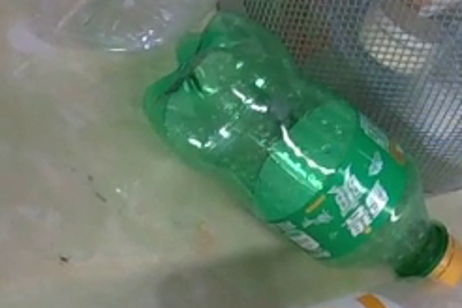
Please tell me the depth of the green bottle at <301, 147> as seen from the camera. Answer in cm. 28.4
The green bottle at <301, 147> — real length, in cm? 14.6
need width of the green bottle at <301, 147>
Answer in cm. 5.9
